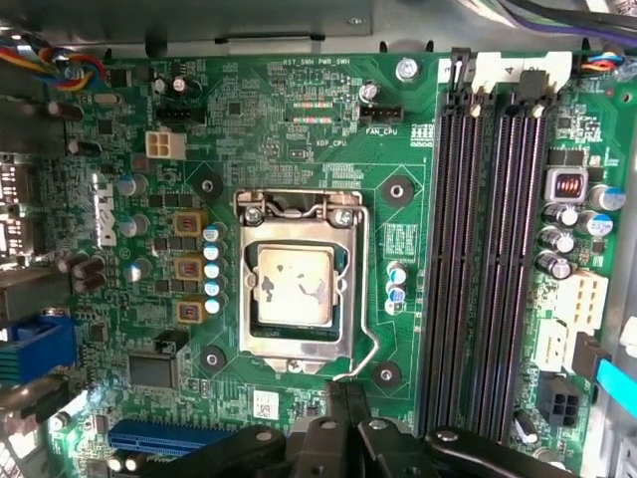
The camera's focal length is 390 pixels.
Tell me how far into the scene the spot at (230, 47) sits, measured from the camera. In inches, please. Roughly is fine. The spot at (230, 47) sits about 6 in away.
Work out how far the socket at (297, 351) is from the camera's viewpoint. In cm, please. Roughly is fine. Around 15 cm.
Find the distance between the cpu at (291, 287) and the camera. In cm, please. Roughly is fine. It's about 15 cm away.
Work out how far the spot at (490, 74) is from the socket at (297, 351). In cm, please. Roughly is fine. Estimated: 12 cm.
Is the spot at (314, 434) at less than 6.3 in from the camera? Yes.
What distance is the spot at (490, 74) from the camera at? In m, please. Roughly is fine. About 0.12 m from the camera.
